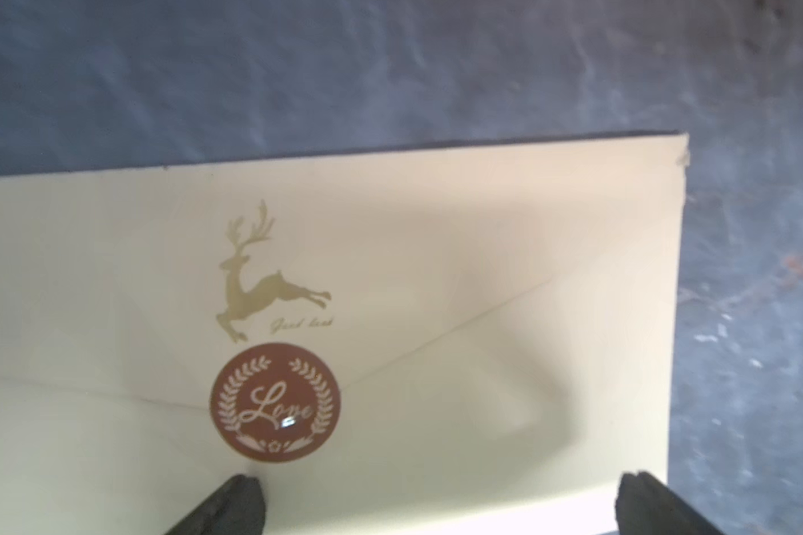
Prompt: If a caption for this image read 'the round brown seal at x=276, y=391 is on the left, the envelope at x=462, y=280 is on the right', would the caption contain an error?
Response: No

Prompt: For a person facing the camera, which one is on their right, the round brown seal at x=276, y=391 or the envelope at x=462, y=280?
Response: The round brown seal

